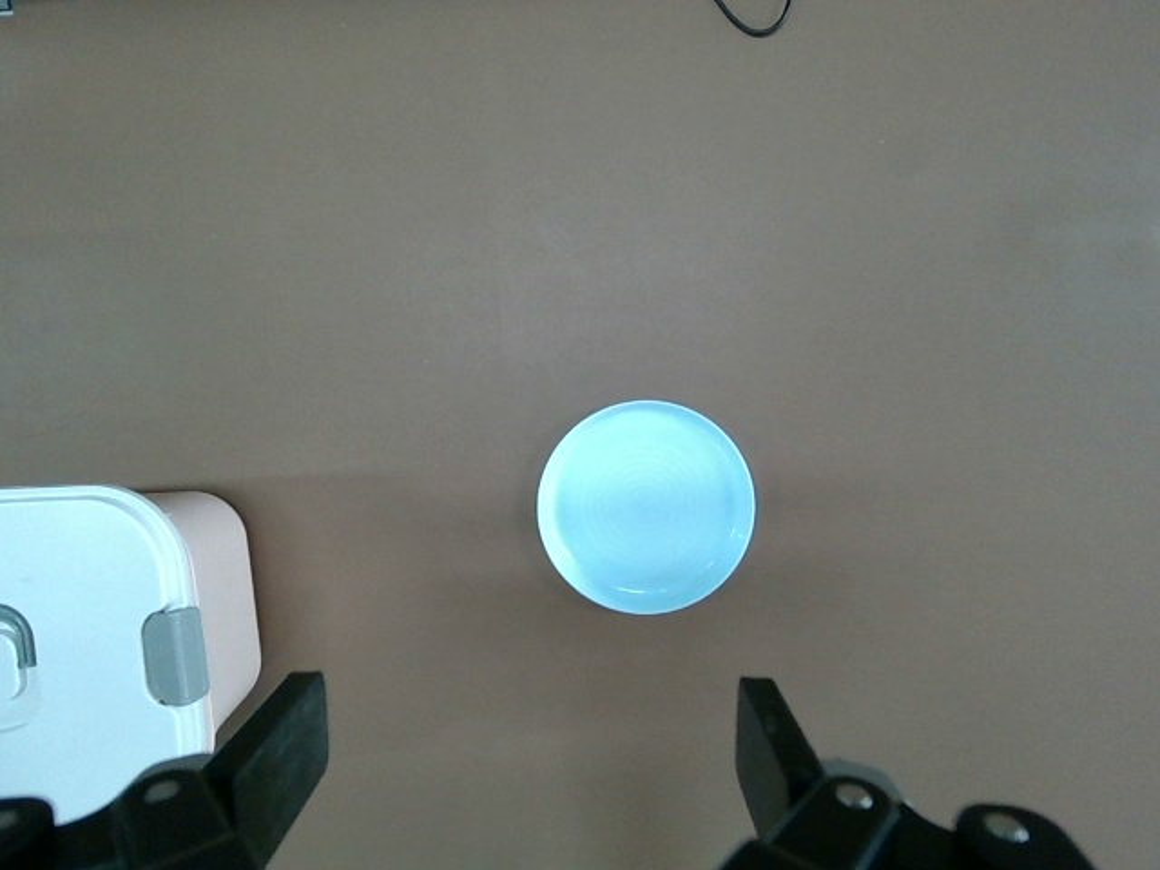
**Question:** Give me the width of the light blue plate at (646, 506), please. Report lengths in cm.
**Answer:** It measures about 18.4 cm.

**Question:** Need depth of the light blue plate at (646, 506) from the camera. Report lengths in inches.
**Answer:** I'd estimate 24.0 in.

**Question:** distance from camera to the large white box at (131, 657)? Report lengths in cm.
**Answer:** It's roughly 47.1 cm from the lens.

